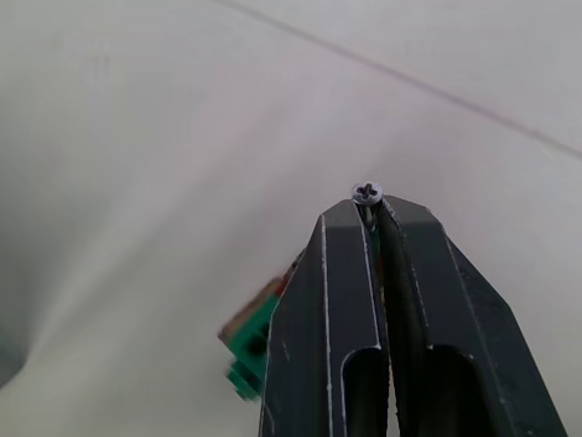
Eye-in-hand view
[INFO] viewer distance to pixel x=55, y=62 (centimetres): 20.4
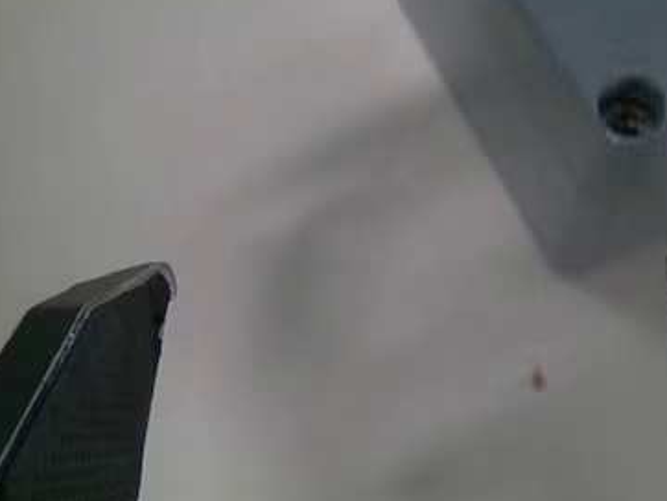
[INFO] viewer distance to pixel x=592, y=87 (centimetres): 8.6
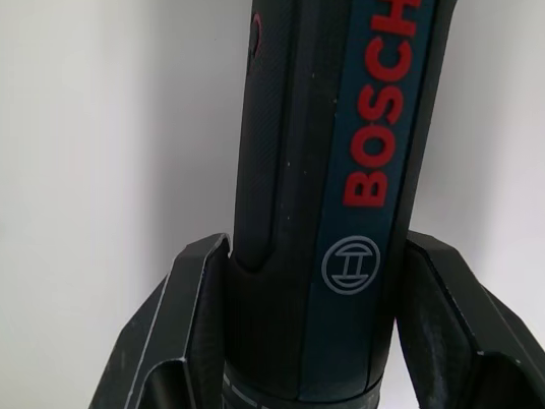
[INFO] viewer distance to pixel x=475, y=329 (centimetres): 6.0
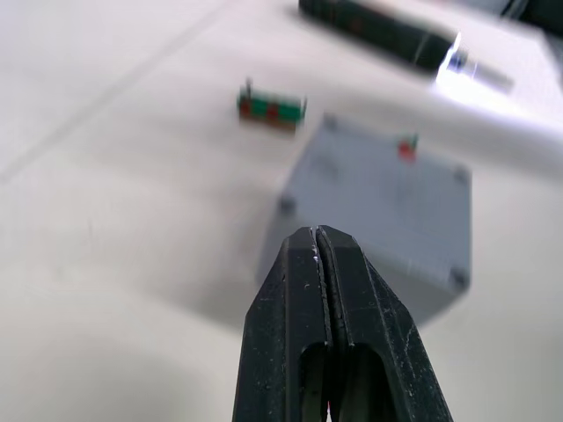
[INFO] viewer distance to pixel x=442, y=50 (centimetres): 35.7
